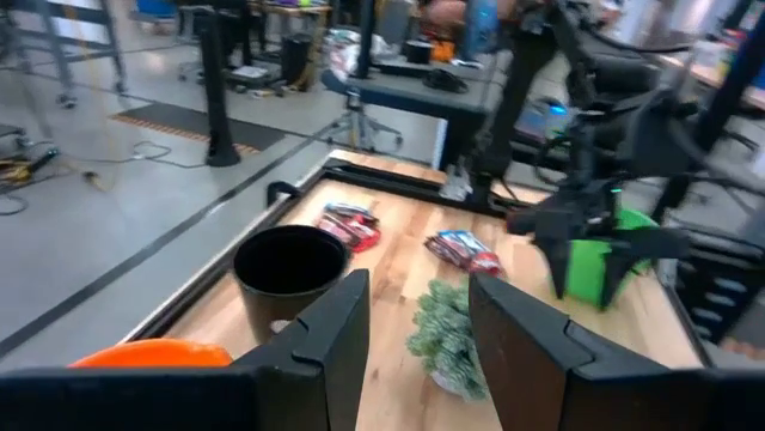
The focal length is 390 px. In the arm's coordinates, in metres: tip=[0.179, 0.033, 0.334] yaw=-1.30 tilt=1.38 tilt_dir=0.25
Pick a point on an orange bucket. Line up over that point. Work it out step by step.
Orange bucket: pixel (160, 352)
Going straight down, the gripper lands: below the image
Offset right in the image ≈ -0.180 m
Offset up in the image ≈ 0.142 m
Image right, in the arm's axes = (cos(yaw), sin(yaw)) = (cos(-1.30), sin(-1.30)) = (0.267, -0.964)
Image up, in the arm's axes = (-sin(yaw), cos(yaw)) = (0.964, 0.267)
Move = offset right * image right + offset up * image up = -0.180 * (0.267, -0.964) + 0.142 * (0.964, 0.267) = (0.089, 0.211) m
New position = tip + move = (0.179, 0.033) + (0.089, 0.211) = (0.268, 0.244) m
Length of the move = sqrt(0.089^2 + 0.211^2) = 0.229 m
Lined up already (within 0.02 m)? 0.229 >= 0.02, so no
